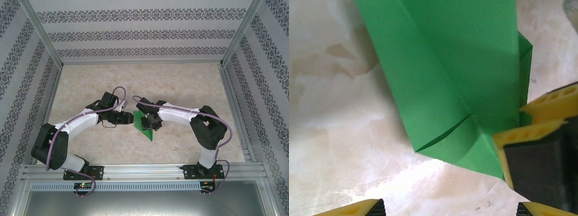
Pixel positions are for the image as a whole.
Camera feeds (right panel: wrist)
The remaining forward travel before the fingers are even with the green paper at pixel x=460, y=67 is 9.1 cm.
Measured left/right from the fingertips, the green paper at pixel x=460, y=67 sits 0.5 cm to the right.
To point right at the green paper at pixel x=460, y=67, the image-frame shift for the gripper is up.
